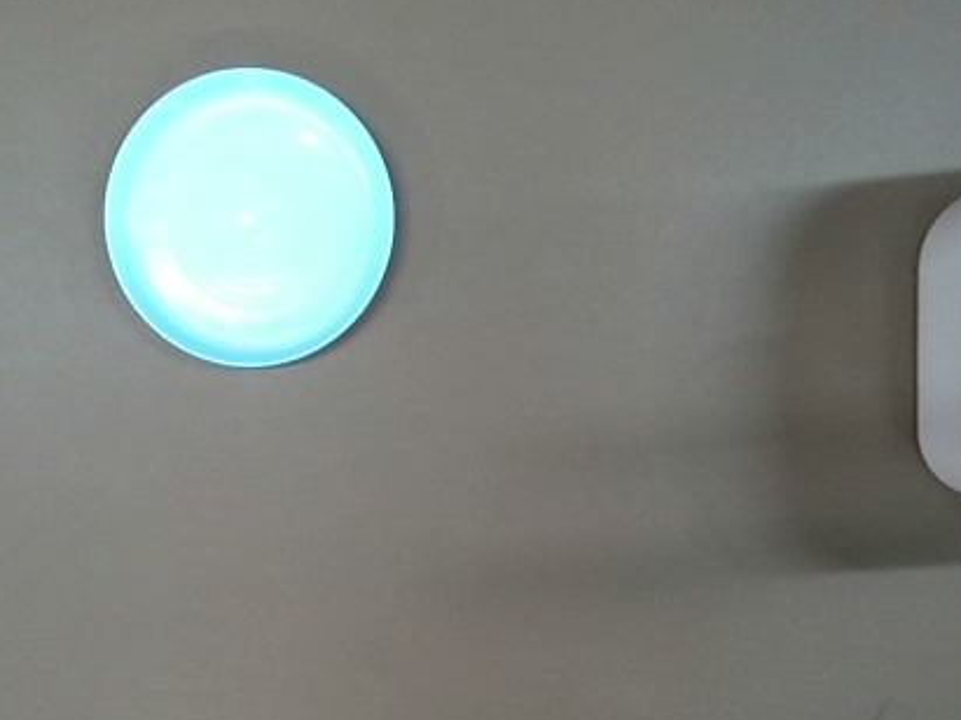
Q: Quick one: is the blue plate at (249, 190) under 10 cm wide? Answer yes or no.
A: no
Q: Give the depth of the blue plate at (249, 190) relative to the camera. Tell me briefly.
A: The camera sees the blue plate at (249, 190) at a depth of 58.4 cm.
